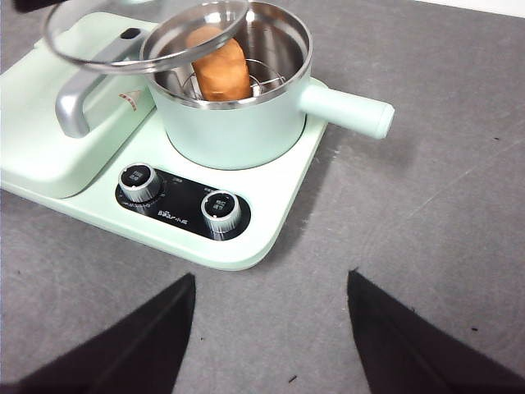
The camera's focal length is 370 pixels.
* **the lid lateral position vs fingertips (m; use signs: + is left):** +0.080
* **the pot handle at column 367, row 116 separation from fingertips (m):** 0.231
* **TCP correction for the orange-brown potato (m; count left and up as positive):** (+0.043, +0.056)
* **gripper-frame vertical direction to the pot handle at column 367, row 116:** up
